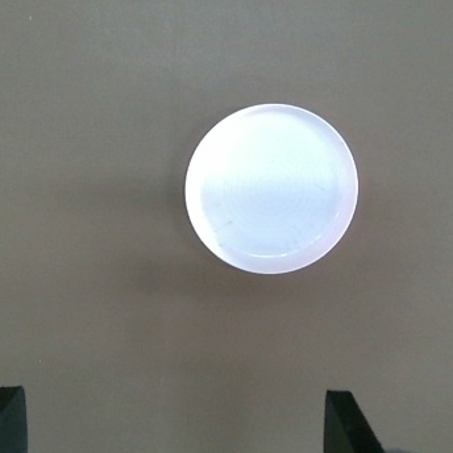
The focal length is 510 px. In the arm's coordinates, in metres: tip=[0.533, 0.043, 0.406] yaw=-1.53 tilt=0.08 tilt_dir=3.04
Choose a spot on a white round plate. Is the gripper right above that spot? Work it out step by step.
White round plate: at (270, 185)
Where the gripper would land: (204, 198)
Error right in the image ≈ 0.072 m
Error up in the image ≈ 0.014 m
Image right, in the arm's axes = (cos(yaw), sin(yaw)) = (cos(-1.53), sin(-1.53)) = (0.041, -0.999)
Image up, in the arm's axes = (-sin(yaw), cos(yaw)) = (0.999, 0.041)
Move = error right * image right + error up * image up = 0.072 * (0.041, -0.999) + 0.014 * (0.999, 0.041) = (0.017, -0.071) m
New position = tip + move = (0.533, 0.043) + (0.017, -0.071) = (0.550, -0.028) m
Distance to move = sqrt(0.017^2 + (-0.071)^2) = 0.073 m
Lined up (within 0.02 m)? 0.073 >= 0.02, so no
